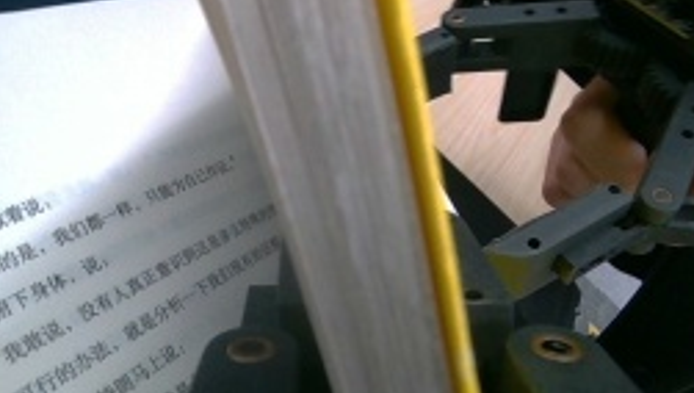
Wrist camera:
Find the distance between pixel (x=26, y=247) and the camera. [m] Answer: 0.12
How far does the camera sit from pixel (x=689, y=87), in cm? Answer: 17
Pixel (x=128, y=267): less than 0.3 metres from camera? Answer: Yes.
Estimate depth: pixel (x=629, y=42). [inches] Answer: 8
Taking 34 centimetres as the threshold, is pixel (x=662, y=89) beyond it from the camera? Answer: No.
